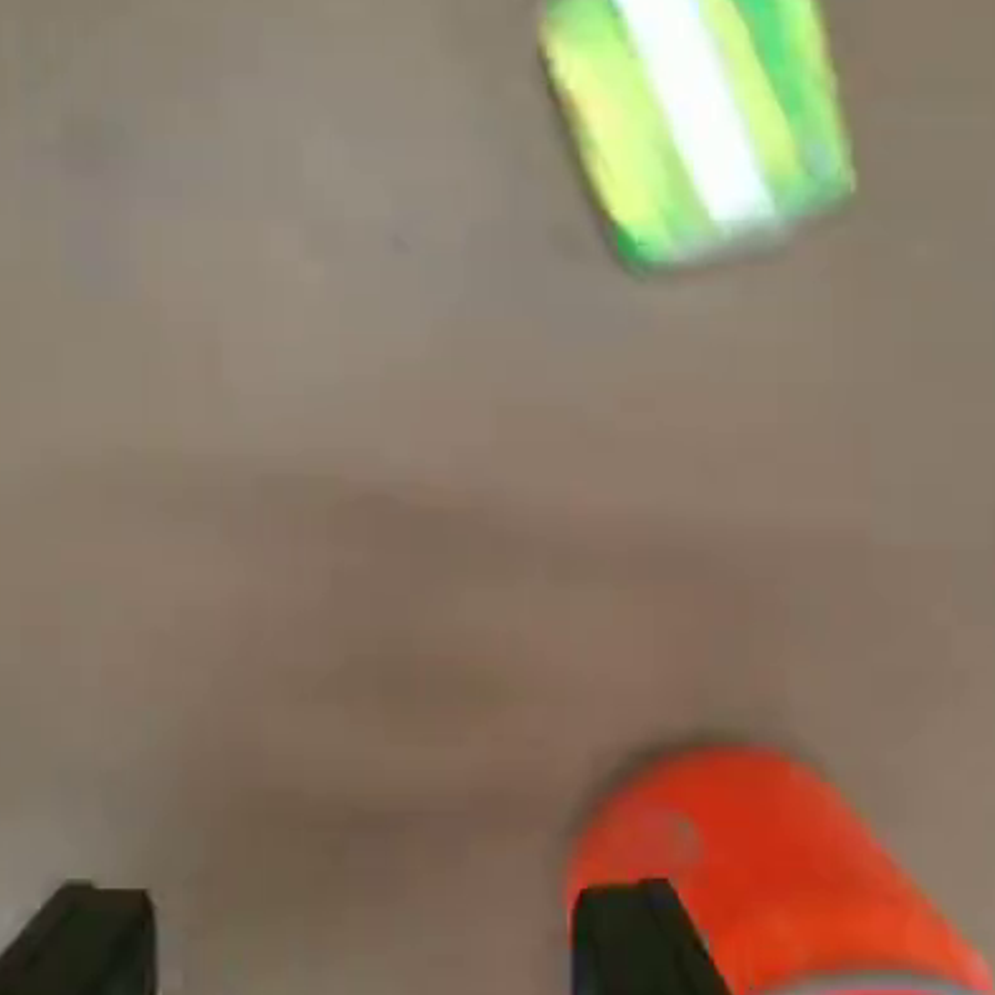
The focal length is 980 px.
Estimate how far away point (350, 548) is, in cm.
53.7
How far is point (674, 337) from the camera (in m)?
0.512
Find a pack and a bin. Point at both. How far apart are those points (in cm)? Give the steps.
Pack: pixel (697, 117), depth ≈ 43.2 cm
Bin: pixel (786, 917), depth ≈ 41.2 cm
Gap across the image ≈ 35.0 cm
Depth gap = 43.2 - 41.2 = 2.0 cm
Total distance = √(gap across the image² + depth gap²) = √(35.0² + 2.0²) = 35.1 cm
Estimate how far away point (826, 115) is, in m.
0.438
